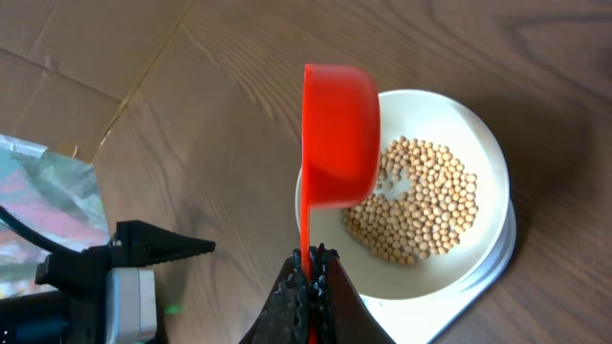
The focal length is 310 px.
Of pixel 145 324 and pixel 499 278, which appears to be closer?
pixel 145 324

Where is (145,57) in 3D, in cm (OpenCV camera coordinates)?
(-41.0, -29.4, 80.3)

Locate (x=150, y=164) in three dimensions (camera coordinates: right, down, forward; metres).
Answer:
(-0.331, -0.013, 0.672)

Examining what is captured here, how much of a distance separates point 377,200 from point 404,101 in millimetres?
99

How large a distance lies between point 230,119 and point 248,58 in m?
0.12

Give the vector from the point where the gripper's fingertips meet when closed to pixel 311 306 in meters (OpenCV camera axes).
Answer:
(0.002, -0.003, -0.022)

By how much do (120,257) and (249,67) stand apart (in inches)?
16.41

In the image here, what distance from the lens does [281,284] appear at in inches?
3.20

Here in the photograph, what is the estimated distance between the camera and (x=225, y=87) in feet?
1.93

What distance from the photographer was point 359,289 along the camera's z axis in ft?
0.78

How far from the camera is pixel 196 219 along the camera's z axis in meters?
0.53

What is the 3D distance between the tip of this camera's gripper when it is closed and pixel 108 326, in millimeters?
139

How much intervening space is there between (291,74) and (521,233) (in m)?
0.37

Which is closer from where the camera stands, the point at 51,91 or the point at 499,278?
the point at 499,278

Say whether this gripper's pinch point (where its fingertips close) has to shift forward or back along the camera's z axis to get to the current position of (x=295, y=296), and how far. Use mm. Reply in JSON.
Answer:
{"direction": "back", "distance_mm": 22}

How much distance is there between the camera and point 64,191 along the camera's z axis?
894mm

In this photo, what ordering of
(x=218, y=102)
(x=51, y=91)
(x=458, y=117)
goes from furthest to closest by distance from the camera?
(x=51, y=91)
(x=218, y=102)
(x=458, y=117)

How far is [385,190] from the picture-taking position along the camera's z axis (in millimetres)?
305

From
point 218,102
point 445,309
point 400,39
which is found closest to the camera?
point 445,309

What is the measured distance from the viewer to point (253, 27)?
0.59m

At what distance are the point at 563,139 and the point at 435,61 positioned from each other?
15.3 centimetres

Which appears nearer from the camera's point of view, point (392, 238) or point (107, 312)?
point (107, 312)

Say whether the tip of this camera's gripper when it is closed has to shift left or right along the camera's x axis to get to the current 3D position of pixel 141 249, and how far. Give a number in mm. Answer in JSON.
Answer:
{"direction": "left", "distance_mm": 133}

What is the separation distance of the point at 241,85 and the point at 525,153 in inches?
17.42

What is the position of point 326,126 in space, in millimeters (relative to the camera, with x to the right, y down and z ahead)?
(7, -13, 92)

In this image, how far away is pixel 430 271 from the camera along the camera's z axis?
0.25 meters

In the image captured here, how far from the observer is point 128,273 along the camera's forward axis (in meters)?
0.18
